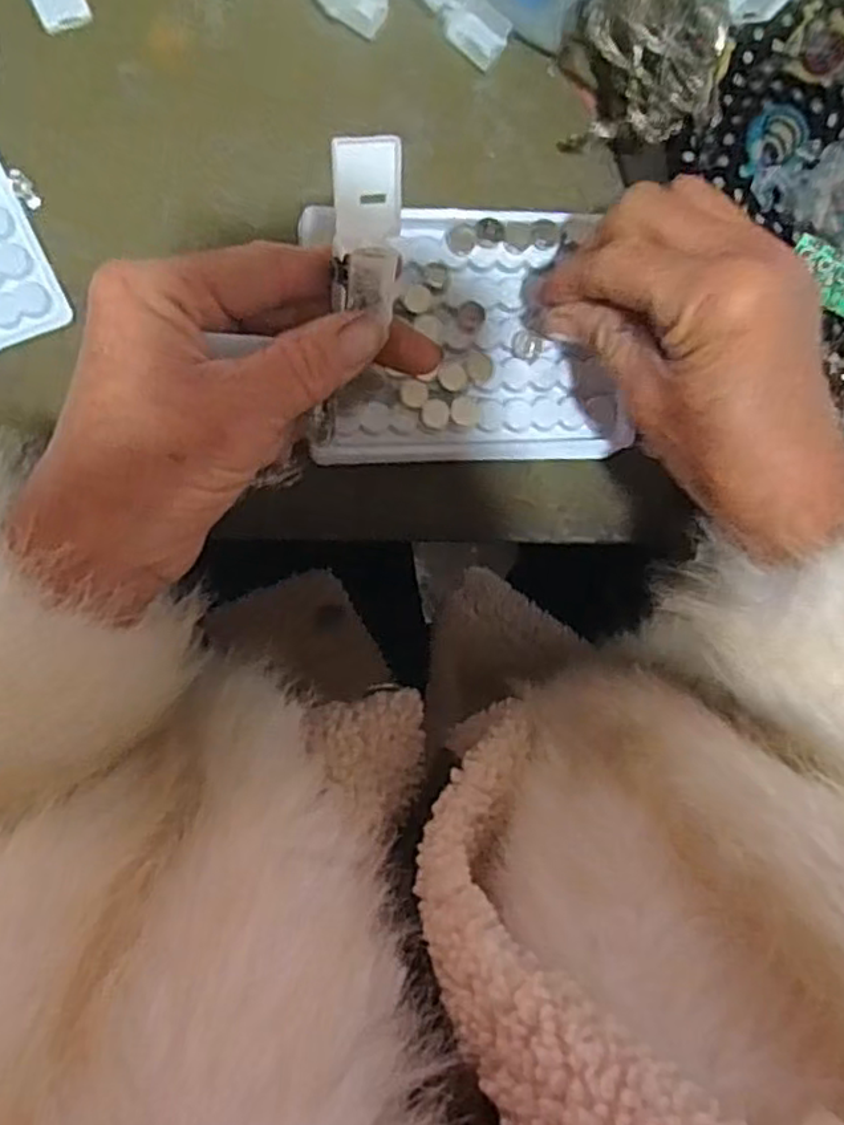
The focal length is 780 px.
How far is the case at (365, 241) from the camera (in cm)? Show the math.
Endpoints: (381, 135), (381, 324)
Actual span ≈ 5.6 cm
Span in pixels = 324 - 135 = 189 px
Distance from the camera = focal length · actual span / span in pixels = 780 · 5.6 / 189 = 23.1 cm
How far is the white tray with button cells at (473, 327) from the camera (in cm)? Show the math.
Endpoints: (313, 445), (631, 443)
Actual span ≈ 12.8 cm
Span in pixels = √((631 - 313)² + (445 - 443)²) = 318 px
Distance from the camera = focal length · actual span / span in pixels = 780 · 12.8 / 318 = 31.4 cm
